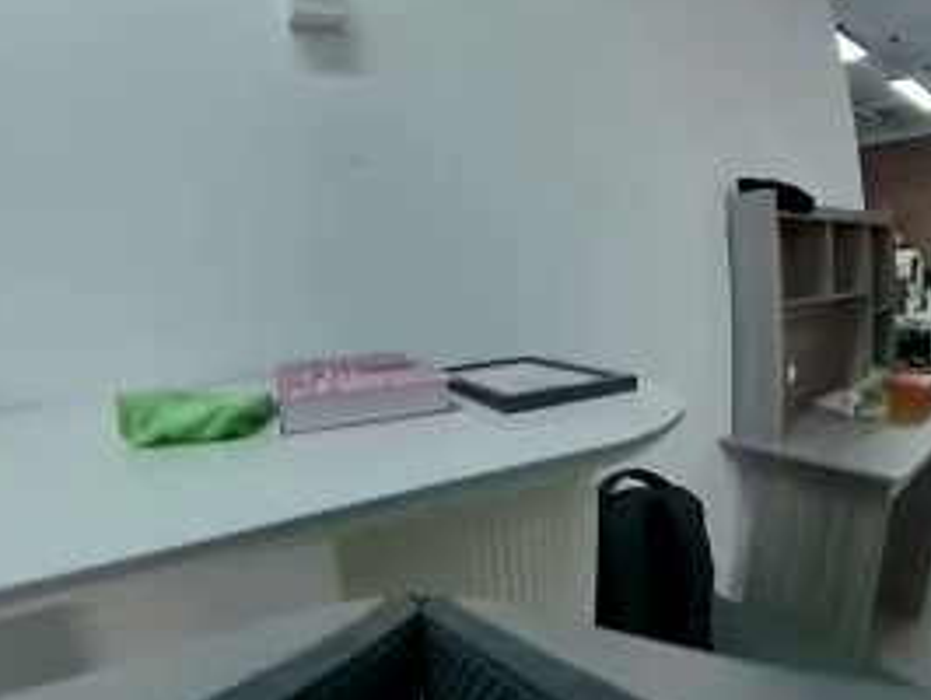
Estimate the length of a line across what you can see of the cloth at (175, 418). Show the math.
Physical span ≈ 13.3 cm
Endpoints: (117, 418), (271, 418)
Apparent span = 271 - 117 = 154 px
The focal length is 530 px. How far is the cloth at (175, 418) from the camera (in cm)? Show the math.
Distance = focal length * physical span / apparent span = 530 * 13.3 / 154 = 45.8 cm
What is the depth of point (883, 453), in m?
0.916
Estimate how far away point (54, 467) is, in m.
0.374
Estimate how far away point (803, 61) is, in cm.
125.8
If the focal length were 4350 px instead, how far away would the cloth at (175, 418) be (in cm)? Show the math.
Distance = focal length * physical span / apparent span = 4350 * 13.3 / 154 = 375.7 cm
